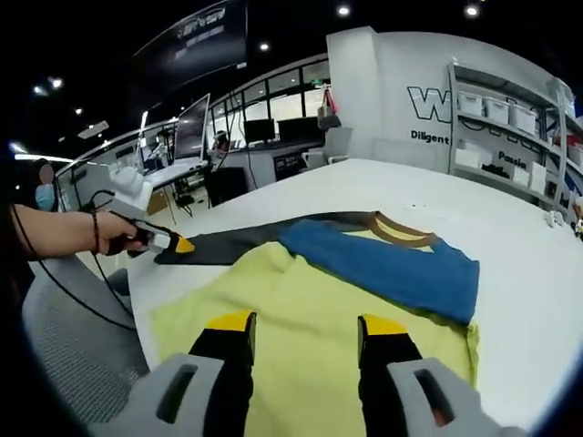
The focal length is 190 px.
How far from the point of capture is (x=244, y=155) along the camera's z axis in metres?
2.257

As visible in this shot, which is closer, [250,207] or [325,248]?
[325,248]

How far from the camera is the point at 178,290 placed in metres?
0.238

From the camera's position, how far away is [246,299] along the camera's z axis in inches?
8.62

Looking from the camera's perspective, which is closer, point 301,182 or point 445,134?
point 301,182

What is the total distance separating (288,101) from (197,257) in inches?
163.11

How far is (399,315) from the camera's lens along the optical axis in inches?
7.13

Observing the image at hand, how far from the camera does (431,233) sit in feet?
1.014

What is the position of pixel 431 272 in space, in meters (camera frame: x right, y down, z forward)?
(0.183, 0.065, 0.225)

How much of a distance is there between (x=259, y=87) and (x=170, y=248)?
4.847 meters

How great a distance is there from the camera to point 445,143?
1784 millimetres

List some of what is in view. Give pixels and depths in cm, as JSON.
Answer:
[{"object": "garment", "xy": [301, 319], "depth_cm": 19.4}]

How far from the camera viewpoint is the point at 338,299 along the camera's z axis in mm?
214

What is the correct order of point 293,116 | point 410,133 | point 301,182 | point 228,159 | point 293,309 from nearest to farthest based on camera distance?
point 293,309, point 301,182, point 410,133, point 228,159, point 293,116

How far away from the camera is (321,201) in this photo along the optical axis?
1.628 feet

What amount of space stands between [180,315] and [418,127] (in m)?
2.805

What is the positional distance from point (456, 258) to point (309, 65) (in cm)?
406.2

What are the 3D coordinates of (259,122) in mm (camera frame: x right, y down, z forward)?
(-658, -1590, 2548)
